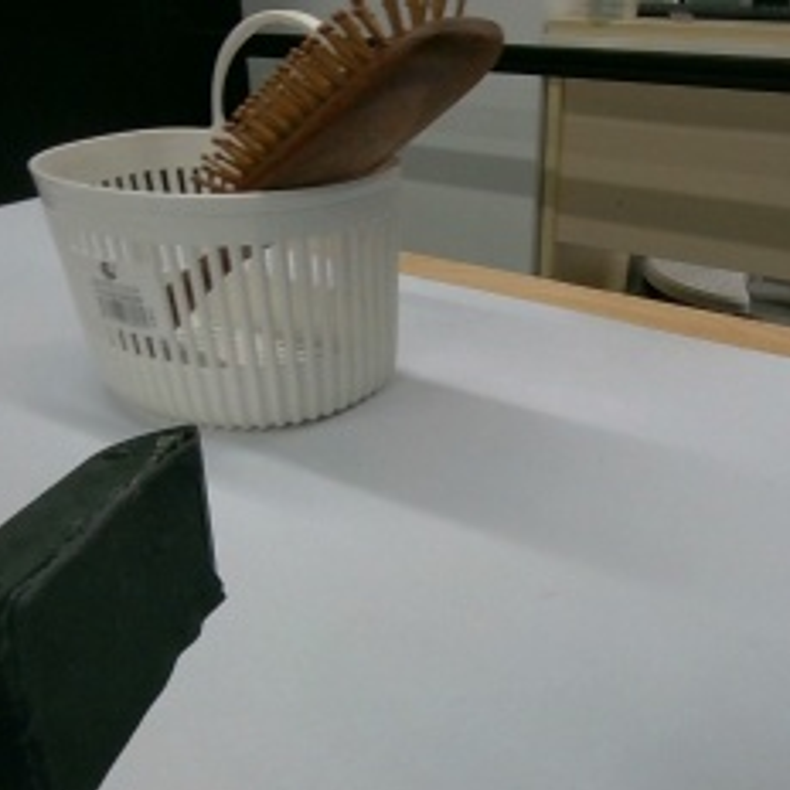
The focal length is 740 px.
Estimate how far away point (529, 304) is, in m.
0.443
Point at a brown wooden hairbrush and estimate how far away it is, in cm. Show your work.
Pixel: (355, 83)
Edge pixels: (298, 49), (397, 152)
Size in the image = sqrt((397 - 298)**2 + (152 - 49)**2) = 143 px
Actual size ~ 5.0 cm
Depth = focal length * actual size / size in the image = 740 * 5.0 / 143 = 25.9 cm
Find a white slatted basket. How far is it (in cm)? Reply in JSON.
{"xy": [274, 325], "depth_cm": 28.8}
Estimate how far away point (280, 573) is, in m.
0.238
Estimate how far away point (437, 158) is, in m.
1.545
